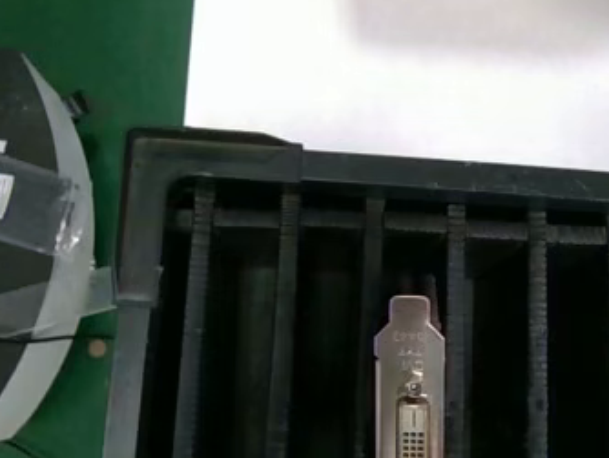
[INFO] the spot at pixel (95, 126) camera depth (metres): 1.227
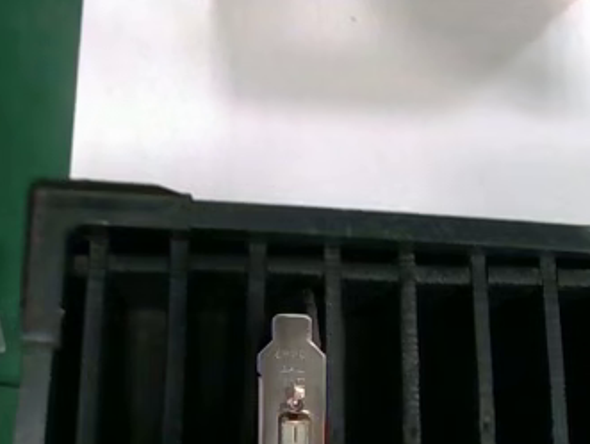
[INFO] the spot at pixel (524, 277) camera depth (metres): 0.378
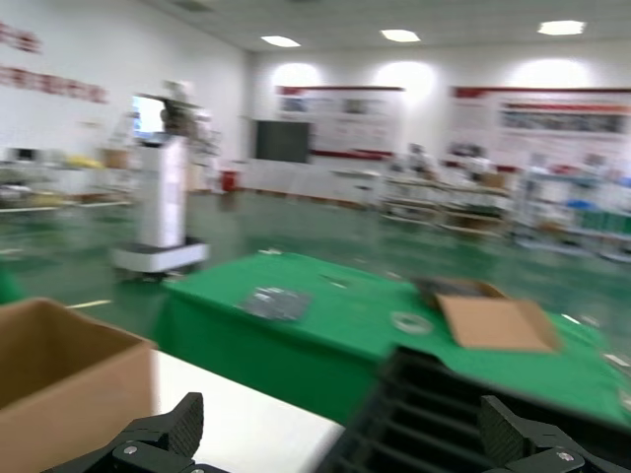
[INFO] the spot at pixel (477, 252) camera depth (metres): 4.985
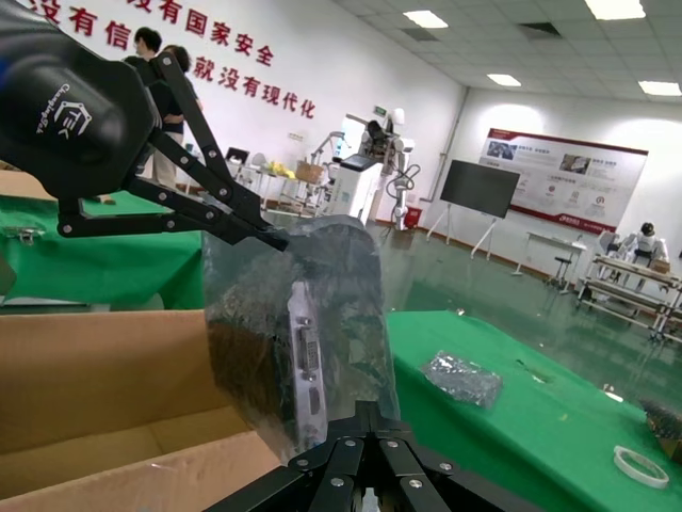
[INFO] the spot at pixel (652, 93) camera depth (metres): 5.901
